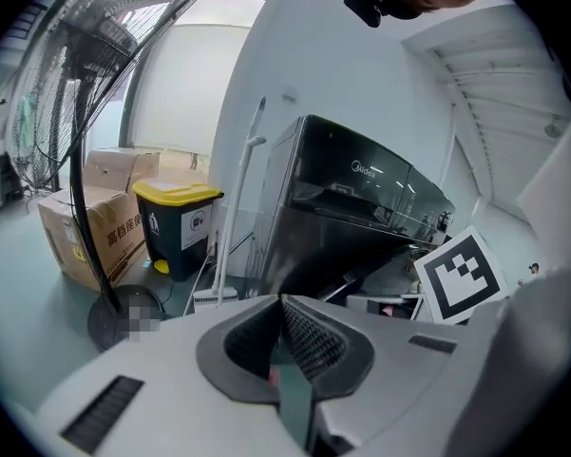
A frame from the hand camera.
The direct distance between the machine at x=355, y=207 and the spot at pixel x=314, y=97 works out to ninety-nine centimetres.
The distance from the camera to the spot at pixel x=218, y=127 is seventy-one centimetres.
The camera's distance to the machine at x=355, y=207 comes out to twenty-two centimetres.
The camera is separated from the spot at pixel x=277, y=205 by twenty-three centimetres.
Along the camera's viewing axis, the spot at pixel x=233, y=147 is seventy-nine centimetres out.
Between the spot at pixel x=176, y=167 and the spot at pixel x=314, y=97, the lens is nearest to the spot at pixel x=314, y=97.
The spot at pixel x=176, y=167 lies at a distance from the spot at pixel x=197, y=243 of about seventy-eight centimetres.
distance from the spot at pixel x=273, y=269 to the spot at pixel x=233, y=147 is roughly eighty-four centimetres
